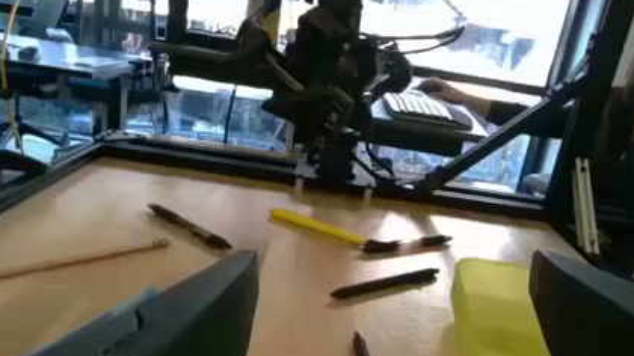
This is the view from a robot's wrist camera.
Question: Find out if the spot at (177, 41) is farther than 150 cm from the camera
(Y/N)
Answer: N

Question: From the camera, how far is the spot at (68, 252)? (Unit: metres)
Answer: Its depth is about 0.49 m.

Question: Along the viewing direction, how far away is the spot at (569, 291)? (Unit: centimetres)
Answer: 9 cm from the camera.

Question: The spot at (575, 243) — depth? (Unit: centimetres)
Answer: Estimated at 70 cm.

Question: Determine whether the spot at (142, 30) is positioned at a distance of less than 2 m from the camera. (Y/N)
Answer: N

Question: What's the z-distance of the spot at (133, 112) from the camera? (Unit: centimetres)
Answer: Around 251 cm.

